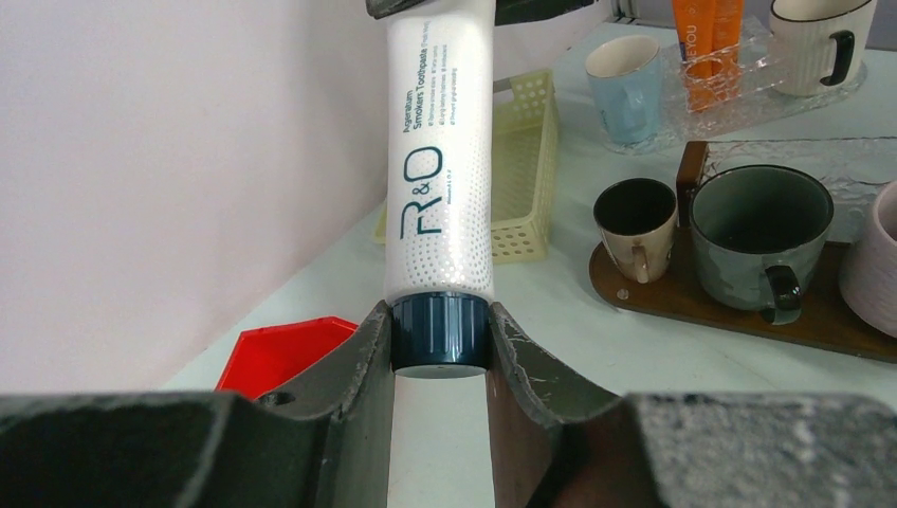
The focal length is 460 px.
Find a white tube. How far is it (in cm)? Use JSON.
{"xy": [440, 293], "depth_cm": 11.9}
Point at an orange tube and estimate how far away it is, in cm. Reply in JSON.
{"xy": [690, 29], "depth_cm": 50.6}
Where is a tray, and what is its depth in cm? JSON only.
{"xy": [829, 328], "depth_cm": 34.9}
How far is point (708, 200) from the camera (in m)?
0.371
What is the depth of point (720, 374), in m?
0.380
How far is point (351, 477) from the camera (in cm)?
6.7
